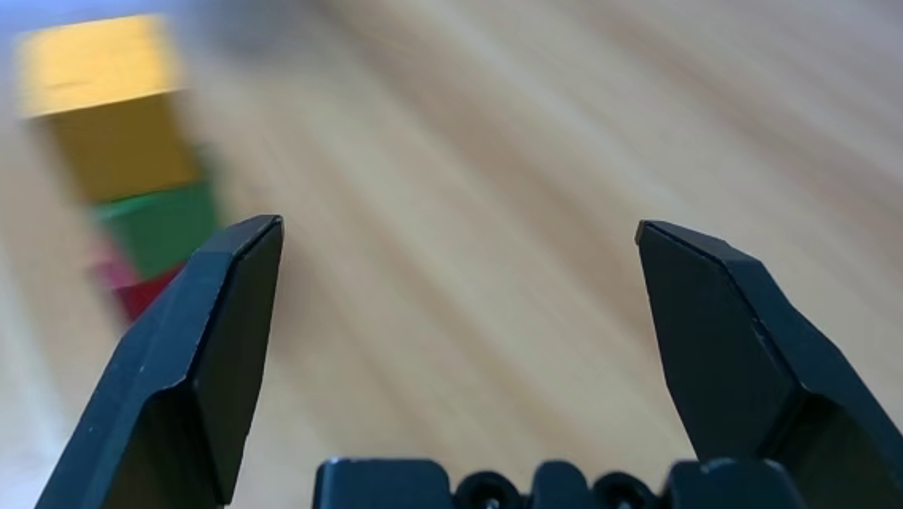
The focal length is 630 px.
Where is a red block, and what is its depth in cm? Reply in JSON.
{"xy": [132, 293], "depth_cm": 22.3}
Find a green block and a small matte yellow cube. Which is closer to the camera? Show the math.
Green block: at (159, 226), depth ~ 20.7 cm
Small matte yellow cube: at (100, 81), depth ~ 17.8 cm
Compare the depths: 17.8 < 20.7
Closer to the camera: small matte yellow cube
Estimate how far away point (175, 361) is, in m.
0.081
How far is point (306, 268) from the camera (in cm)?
28.6
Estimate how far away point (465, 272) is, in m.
0.294
